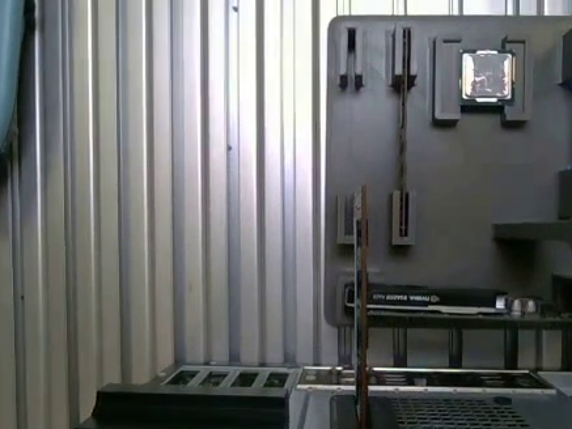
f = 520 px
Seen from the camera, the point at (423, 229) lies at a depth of 34.9 cm.
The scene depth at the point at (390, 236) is 34.9 cm.
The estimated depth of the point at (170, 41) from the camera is 38.1 cm.
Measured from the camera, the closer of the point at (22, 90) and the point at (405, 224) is the point at (405, 224).
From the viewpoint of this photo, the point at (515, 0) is 35.5 cm away.
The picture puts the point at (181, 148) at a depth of 37.6 cm.
